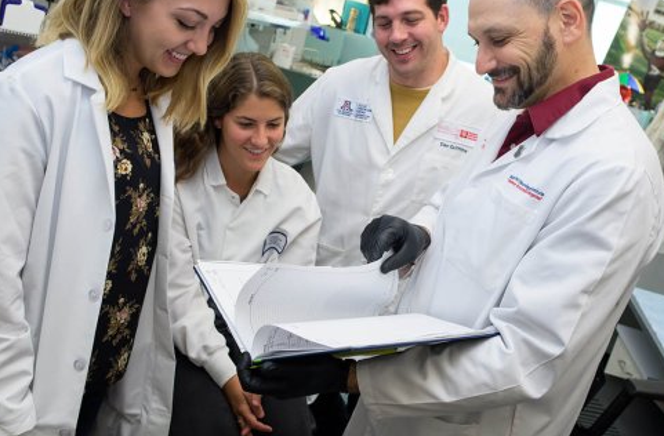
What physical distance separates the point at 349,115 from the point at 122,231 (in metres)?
1.03

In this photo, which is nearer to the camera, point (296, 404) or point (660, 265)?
point (296, 404)

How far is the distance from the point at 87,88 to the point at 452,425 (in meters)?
0.89

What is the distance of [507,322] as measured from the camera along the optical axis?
1032 mm

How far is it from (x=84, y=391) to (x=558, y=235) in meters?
0.99

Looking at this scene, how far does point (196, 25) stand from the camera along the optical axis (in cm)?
121

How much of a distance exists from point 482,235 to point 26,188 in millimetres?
798

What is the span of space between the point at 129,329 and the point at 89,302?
0.74 ft

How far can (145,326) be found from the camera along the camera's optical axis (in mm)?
1400

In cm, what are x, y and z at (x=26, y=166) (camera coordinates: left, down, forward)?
(49, -8, 105)

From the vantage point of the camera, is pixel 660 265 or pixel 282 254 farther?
pixel 660 265

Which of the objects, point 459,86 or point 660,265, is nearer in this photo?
point 459,86

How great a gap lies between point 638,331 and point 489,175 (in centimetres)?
151

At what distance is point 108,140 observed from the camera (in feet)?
3.75

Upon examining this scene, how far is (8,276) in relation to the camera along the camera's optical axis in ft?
3.47

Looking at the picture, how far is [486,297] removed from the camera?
1.16 metres

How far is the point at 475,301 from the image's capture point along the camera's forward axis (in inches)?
46.3

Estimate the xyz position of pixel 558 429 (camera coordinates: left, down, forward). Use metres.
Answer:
(-0.44, 0.41, 1.20)

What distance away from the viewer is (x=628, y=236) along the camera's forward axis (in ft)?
3.26

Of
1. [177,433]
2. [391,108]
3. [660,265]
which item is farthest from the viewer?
[660,265]

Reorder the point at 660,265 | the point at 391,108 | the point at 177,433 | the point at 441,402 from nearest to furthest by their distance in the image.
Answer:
1. the point at 441,402
2. the point at 177,433
3. the point at 391,108
4. the point at 660,265

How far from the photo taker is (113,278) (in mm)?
1270

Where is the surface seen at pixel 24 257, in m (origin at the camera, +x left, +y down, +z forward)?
(0.51, 0.07, 1.09)
